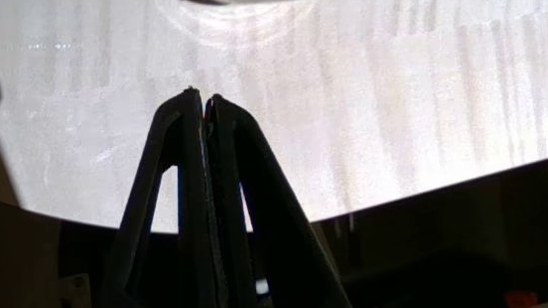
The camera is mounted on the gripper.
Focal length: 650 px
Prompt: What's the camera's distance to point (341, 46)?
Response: about 31.4 cm

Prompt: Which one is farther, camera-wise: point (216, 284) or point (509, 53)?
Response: point (509, 53)

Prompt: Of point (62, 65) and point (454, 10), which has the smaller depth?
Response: point (62, 65)

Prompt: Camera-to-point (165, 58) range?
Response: about 27.0 cm

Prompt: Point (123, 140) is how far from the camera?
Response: about 26.4 cm

